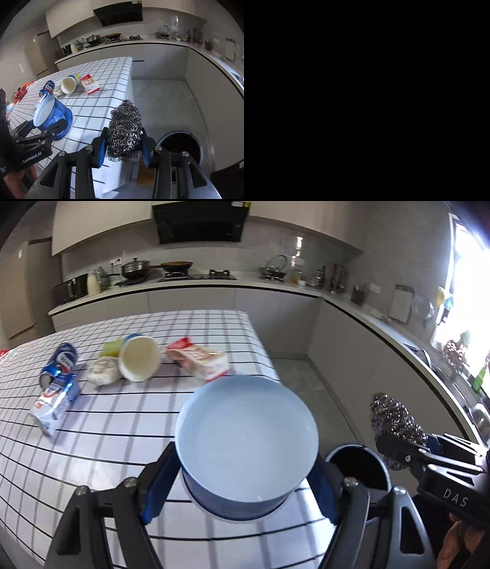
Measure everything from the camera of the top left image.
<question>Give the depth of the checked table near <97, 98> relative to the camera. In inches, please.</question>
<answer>11.6 inches</answer>
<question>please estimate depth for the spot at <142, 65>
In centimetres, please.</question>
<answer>158.9 centimetres</answer>
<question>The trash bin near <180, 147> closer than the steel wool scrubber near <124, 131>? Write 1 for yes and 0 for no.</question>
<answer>0</answer>
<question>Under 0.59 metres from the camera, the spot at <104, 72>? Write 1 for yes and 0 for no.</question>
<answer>1</answer>
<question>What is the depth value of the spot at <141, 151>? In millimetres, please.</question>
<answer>97 millimetres</answer>
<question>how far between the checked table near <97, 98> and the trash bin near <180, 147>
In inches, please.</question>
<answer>18.9 inches</answer>
